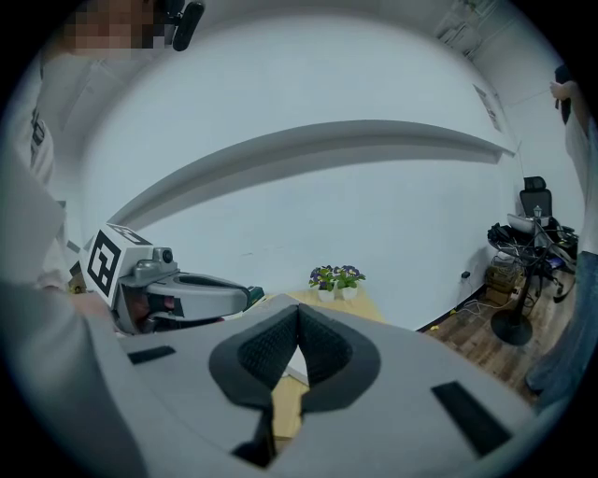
Query: For this image, is point [289, 238] less than 500 mm away from the camera? (yes/no)
Result: no
Query: Point [263, 115] and point [279, 260]: distance?
Result: 696 mm
Query: Which would the camera see as farther away: point [252, 125] or point [297, 259]?
Result: point [297, 259]
